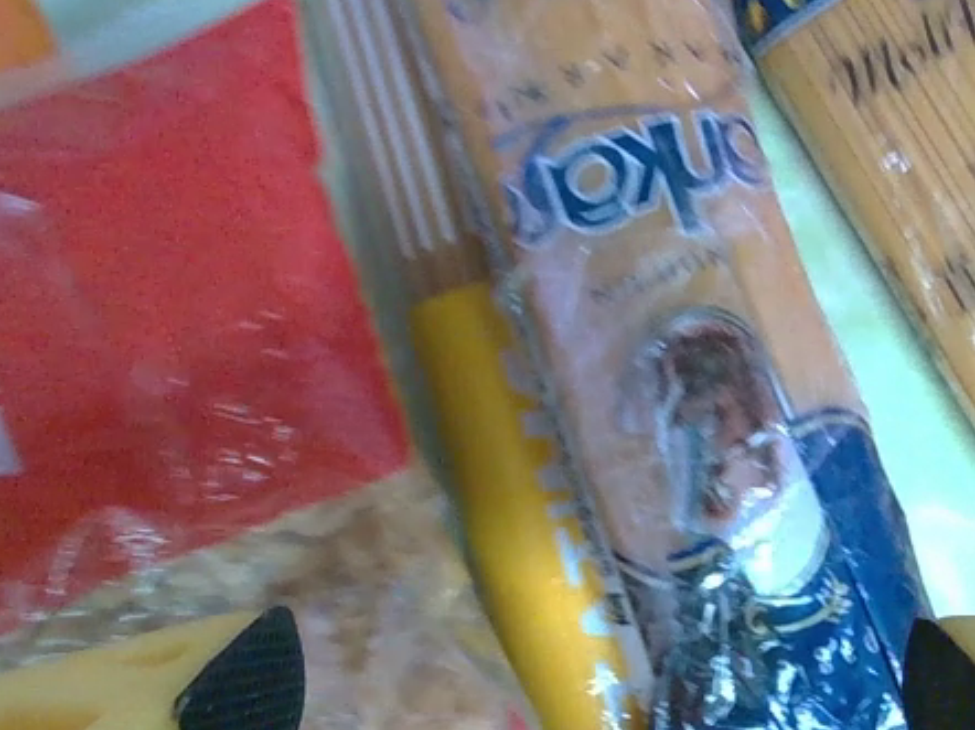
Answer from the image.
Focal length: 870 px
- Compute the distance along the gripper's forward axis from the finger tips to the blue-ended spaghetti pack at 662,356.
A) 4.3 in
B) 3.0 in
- B
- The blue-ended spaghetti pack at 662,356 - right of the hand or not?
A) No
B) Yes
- B
